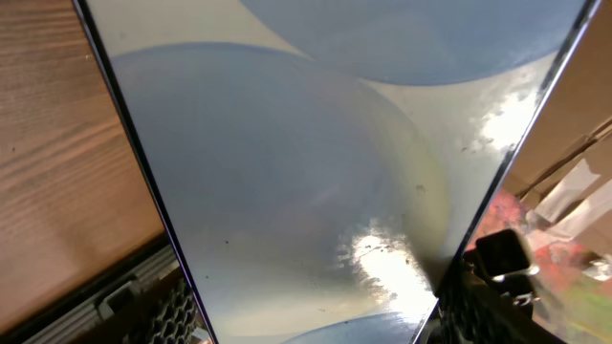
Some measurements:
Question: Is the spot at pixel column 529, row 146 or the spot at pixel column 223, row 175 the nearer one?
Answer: the spot at pixel column 223, row 175

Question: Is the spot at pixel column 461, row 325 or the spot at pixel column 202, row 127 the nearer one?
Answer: the spot at pixel column 202, row 127

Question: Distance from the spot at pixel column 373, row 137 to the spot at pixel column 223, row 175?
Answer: 3.3 cm

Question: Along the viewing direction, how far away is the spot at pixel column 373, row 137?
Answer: 6.4 cm

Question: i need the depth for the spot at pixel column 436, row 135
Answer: 6.4 cm

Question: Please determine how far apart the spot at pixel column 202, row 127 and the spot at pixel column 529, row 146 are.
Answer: 90.6 cm

